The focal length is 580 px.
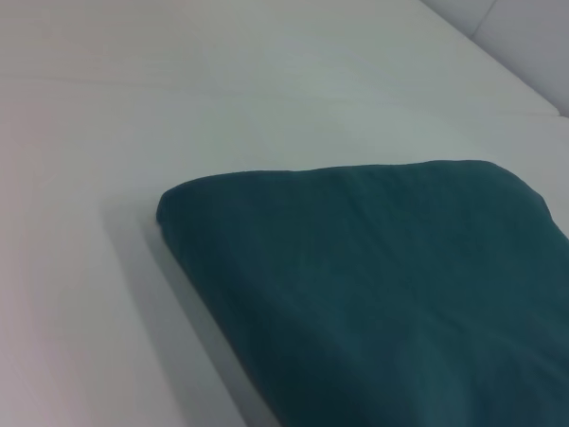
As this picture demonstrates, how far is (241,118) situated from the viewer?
1.305ft

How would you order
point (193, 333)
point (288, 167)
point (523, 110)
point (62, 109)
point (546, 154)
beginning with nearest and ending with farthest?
point (193, 333)
point (62, 109)
point (288, 167)
point (546, 154)
point (523, 110)

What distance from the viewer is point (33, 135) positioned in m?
0.290

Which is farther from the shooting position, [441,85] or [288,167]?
[441,85]

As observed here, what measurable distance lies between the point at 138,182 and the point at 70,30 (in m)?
0.155

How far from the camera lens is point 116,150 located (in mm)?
311

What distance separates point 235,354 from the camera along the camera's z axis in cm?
23.9

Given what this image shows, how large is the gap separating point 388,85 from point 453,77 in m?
0.168

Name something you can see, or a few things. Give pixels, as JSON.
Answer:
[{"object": "packet", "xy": [379, 300]}]

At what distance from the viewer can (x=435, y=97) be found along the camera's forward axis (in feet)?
2.037

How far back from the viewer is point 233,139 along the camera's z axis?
1.219 ft

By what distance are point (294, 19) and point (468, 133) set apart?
0.215m

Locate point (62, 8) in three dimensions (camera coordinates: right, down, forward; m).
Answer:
(-0.155, -0.143, 0.406)

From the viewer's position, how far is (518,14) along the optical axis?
2.842 ft

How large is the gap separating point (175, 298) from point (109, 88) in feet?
0.544

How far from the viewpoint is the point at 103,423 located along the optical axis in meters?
0.193

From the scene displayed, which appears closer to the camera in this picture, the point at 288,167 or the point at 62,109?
the point at 62,109

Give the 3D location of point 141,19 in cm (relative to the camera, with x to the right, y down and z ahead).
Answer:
(-11.0, -15.0, 44.9)
